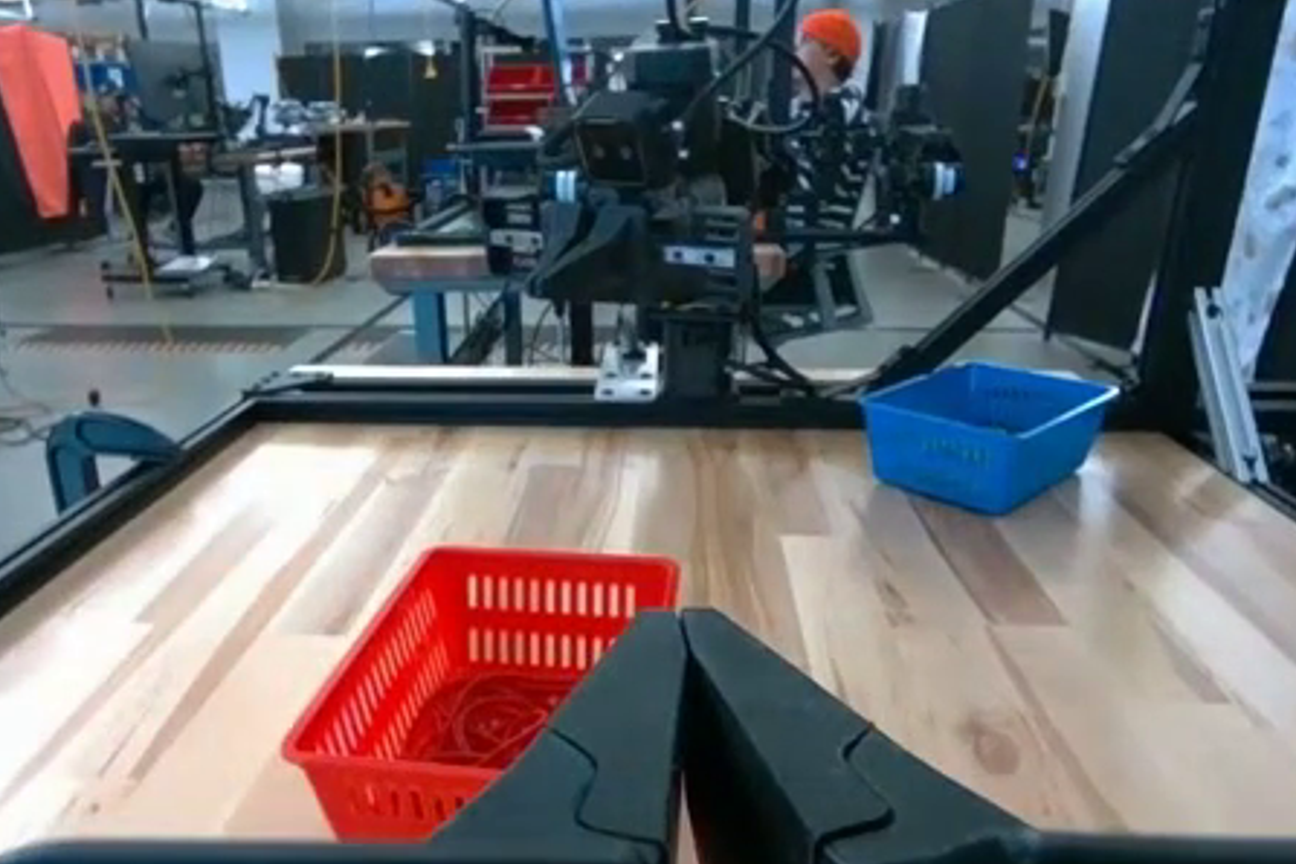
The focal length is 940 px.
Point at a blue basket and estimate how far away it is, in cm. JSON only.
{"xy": [952, 459], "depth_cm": 58.3}
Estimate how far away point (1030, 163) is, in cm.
449.4
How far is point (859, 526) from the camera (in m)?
0.571
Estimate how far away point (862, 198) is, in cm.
192.8
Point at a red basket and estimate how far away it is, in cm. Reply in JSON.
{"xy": [500, 619], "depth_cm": 41.5}
